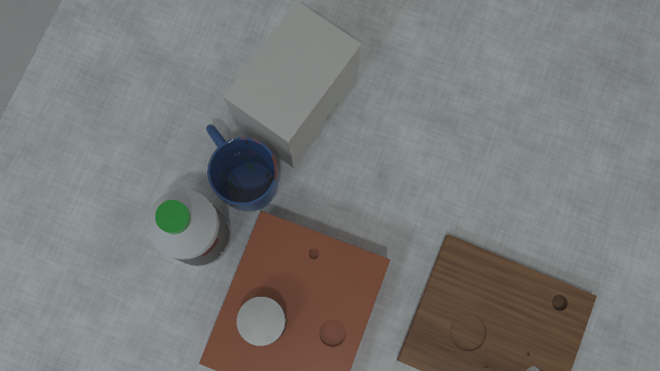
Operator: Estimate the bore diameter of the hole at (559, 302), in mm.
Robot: 17
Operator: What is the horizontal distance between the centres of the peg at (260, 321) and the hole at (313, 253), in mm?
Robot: 84
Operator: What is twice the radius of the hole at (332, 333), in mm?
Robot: 27
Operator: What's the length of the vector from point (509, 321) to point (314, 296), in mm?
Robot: 211
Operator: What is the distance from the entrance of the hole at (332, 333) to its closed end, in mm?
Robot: 7
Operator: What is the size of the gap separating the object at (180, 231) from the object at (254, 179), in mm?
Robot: 9
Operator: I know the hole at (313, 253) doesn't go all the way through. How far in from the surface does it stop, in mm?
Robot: 6
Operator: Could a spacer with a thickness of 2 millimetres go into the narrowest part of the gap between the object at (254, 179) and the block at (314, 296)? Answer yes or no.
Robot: yes
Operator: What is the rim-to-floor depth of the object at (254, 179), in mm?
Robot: 78
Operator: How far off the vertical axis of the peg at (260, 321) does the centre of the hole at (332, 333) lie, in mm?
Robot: 70
